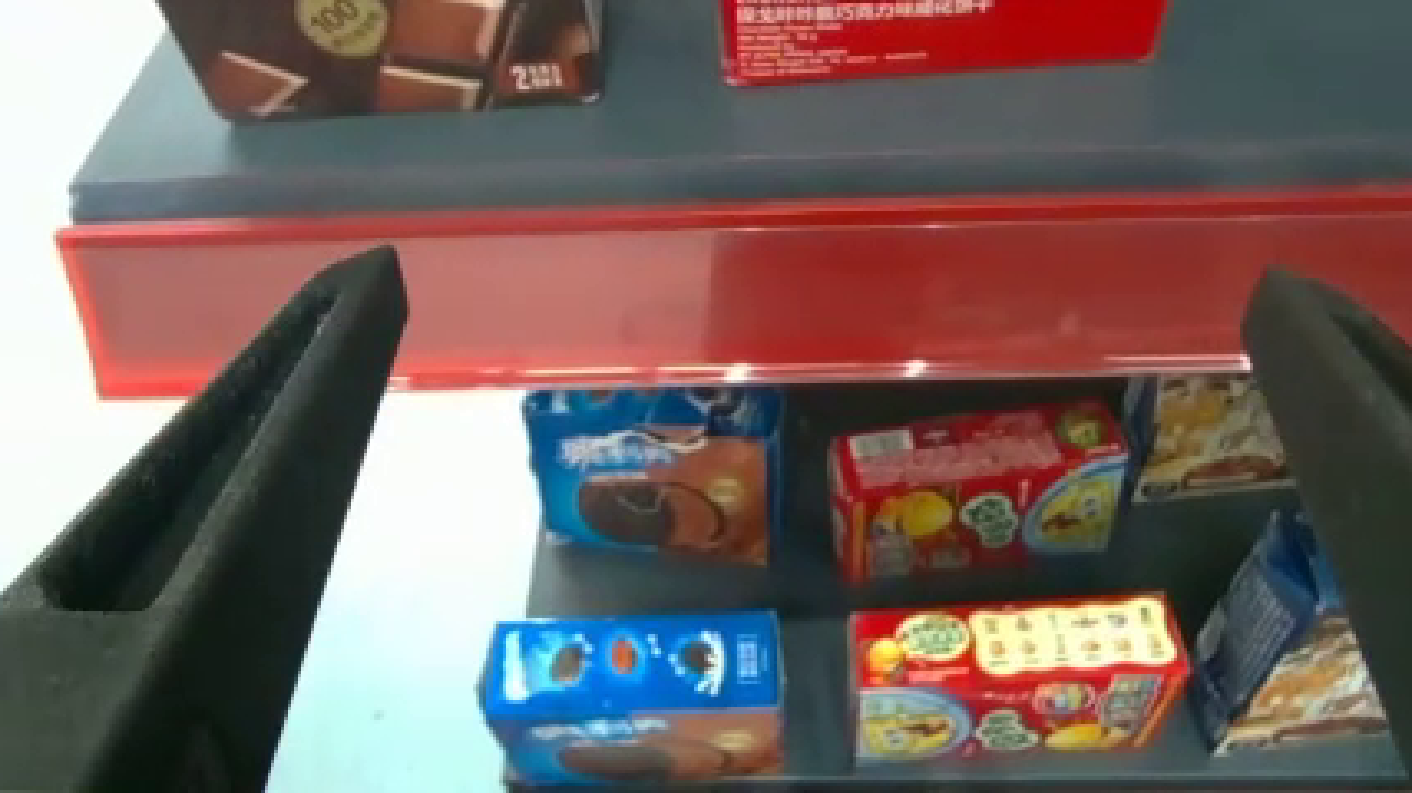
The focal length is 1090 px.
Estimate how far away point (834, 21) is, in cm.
22.7
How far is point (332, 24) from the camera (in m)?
0.221
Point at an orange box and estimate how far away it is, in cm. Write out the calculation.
Location: (1056, 672)
Edges: (853, 688), (1190, 668)
Size in the image = √((1190 - 853)² + (688 - 668)²) = 338 px
True size ≈ 14.5 cm
Depth = focal length · true size / size in the image = 1090 · 14.5 / 338 = 46.8 cm
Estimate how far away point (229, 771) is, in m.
0.084
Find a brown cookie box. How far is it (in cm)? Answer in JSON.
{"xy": [345, 18], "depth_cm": 22.0}
